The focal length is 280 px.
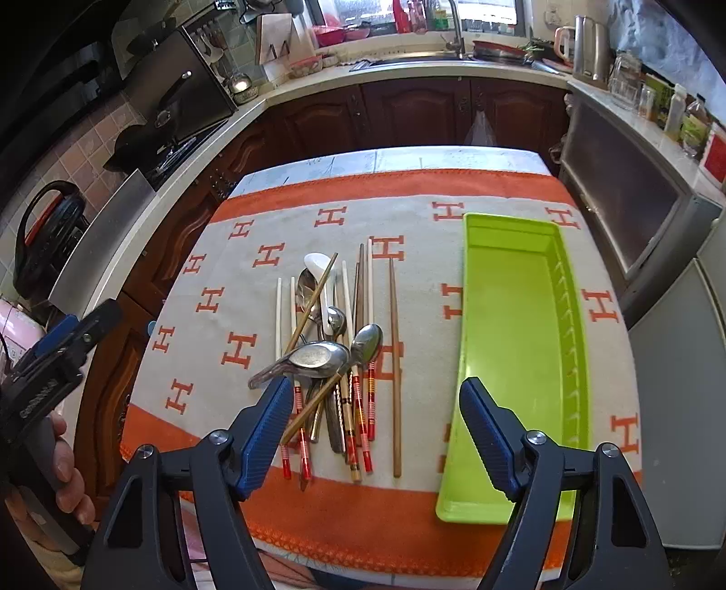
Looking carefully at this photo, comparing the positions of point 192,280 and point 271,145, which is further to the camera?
point 271,145

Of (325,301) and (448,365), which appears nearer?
(448,365)

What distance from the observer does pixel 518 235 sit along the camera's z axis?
29.1 cm

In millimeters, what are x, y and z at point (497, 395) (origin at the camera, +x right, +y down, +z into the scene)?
(112, 77, 231)

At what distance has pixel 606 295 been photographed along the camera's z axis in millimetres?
253

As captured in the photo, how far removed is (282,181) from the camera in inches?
20.14

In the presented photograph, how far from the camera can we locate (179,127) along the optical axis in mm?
590

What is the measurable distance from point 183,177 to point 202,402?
0.53 m

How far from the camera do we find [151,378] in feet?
1.04

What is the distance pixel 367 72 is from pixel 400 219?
0.72 m

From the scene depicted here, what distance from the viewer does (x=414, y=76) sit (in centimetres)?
65.6

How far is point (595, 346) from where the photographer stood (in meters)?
0.23

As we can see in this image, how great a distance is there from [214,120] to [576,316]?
1.19 metres

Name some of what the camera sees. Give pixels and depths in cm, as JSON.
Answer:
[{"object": "cloth-covered bench", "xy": [254, 318], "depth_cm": 33.2}, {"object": "long tray", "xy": [513, 236], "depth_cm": 29.5}]

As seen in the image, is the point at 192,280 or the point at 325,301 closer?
the point at 325,301

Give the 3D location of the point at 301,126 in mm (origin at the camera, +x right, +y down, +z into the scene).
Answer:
(-276, -698, 855)

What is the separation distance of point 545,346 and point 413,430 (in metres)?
0.15

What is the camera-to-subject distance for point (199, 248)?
45.0 centimetres
